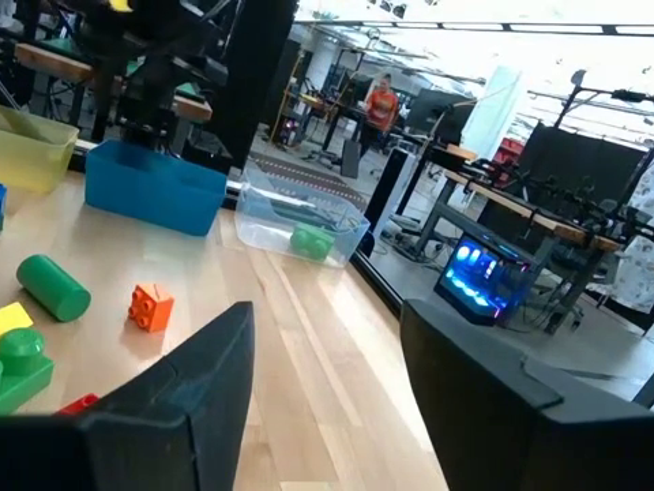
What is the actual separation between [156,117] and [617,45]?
492.6 cm

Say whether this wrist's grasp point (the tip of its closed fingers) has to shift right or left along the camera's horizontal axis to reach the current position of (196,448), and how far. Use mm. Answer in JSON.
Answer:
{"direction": "left", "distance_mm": 17}

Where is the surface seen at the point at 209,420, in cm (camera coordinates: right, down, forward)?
(-1.8, 2.7, 6.5)

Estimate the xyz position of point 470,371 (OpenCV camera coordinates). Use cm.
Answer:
(2.4, 2.2, 7.9)

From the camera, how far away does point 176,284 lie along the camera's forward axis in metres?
0.456

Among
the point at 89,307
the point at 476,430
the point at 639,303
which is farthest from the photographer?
the point at 639,303

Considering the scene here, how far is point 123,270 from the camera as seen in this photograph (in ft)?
1.442

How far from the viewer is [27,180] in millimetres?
530

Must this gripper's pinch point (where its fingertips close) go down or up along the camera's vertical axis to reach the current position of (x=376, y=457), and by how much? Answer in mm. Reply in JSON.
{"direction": "down", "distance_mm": 144}

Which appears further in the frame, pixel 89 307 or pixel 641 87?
pixel 641 87

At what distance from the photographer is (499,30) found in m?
4.701

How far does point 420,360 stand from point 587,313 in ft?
17.811

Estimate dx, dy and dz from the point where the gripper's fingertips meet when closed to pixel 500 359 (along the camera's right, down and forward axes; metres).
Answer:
(0.029, 0.000, -0.034)

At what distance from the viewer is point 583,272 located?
3.581m

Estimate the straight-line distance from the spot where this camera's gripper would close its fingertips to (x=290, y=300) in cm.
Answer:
42.5

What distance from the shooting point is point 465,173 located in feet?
13.441

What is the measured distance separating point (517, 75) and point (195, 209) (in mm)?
4554

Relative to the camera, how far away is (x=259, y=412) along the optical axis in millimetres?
334

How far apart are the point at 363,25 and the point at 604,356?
3.920m

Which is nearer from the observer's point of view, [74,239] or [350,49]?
[74,239]

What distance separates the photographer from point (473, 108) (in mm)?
4380

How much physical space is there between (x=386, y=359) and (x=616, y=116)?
4266 millimetres

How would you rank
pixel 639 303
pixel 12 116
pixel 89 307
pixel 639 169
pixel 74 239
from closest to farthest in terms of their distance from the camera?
pixel 89 307 < pixel 74 239 < pixel 12 116 < pixel 639 169 < pixel 639 303

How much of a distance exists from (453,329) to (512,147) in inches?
191.61

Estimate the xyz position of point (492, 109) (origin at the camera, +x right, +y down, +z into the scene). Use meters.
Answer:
(1.617, -1.339, 4.545)

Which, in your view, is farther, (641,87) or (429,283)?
(641,87)

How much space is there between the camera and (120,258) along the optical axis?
461 mm
